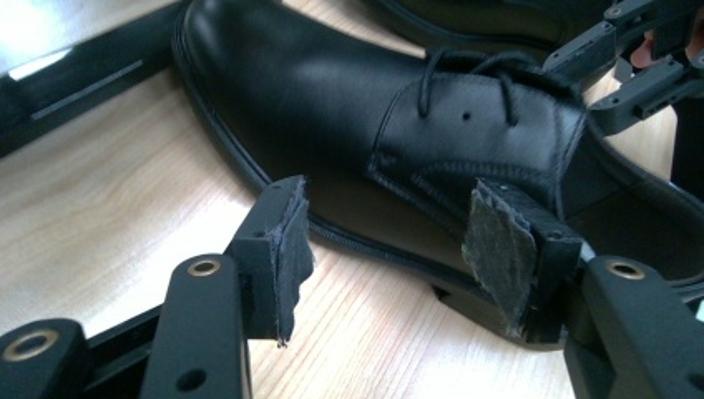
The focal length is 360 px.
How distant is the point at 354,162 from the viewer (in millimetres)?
157

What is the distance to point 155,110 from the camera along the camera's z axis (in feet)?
0.641

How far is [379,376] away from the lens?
0.173 m

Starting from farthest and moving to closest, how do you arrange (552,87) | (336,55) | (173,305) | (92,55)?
(92,55) > (336,55) > (552,87) > (173,305)

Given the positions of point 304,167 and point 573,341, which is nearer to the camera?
point 573,341

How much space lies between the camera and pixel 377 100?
0.154m

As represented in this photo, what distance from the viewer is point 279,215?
82mm

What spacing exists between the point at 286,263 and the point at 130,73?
0.174 metres

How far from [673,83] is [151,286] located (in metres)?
0.253

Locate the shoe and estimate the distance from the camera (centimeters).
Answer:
[332, 100], 15.8 centimeters

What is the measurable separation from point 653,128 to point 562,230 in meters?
0.418

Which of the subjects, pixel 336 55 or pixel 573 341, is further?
pixel 336 55

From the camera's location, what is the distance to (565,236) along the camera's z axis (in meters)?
0.071

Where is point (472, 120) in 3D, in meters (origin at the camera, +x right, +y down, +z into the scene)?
(0.047, -0.030, 0.138)

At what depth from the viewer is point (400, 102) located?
151mm

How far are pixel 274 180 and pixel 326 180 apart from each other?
0.098ft

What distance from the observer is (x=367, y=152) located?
0.506ft

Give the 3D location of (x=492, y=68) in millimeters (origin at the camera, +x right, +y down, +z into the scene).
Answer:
(56, -51, 142)
